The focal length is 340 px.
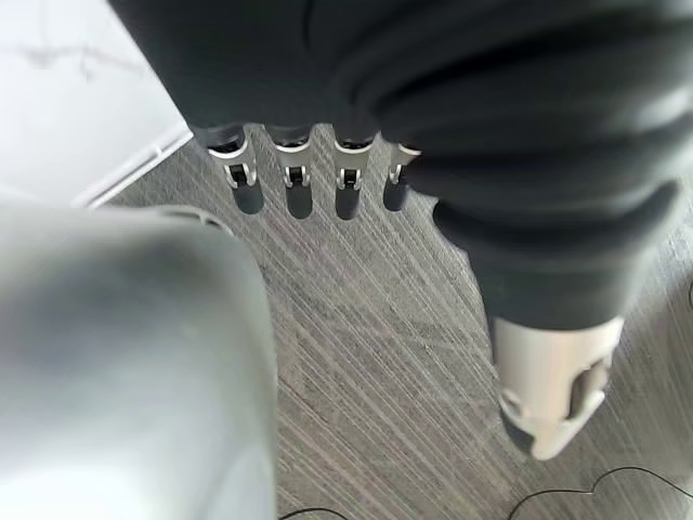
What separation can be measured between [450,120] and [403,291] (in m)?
0.790

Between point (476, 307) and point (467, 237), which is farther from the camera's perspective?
point (476, 307)

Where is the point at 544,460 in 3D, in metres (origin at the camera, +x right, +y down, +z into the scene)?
(0.643, 0.614, 1.152)

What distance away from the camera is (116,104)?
1.552ft

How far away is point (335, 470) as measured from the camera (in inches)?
31.34

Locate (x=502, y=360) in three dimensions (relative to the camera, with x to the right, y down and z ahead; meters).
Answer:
(0.034, 0.018, 0.077)

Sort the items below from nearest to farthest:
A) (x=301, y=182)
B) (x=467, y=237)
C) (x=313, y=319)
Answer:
(x=467, y=237)
(x=301, y=182)
(x=313, y=319)

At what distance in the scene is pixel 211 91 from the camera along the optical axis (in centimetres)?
6.1

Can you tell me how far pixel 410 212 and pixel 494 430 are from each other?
0.708 metres

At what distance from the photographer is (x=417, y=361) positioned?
87.0 cm

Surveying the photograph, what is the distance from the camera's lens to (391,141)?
0.063 metres

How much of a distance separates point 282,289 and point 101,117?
0.392 m

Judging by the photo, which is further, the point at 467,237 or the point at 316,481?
the point at 316,481

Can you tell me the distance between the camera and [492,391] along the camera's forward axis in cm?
100.3

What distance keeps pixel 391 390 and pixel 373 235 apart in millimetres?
387

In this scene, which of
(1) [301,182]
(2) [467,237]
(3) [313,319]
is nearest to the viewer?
(2) [467,237]

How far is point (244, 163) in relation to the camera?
141mm

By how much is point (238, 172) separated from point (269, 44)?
11.2cm

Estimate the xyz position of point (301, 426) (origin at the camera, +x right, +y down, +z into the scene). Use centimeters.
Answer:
(-11.6, 32.4, 74.8)

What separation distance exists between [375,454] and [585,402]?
0.872m

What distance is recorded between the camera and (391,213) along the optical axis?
31.27 inches

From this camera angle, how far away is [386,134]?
0.062 m

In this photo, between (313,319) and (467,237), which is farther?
(313,319)
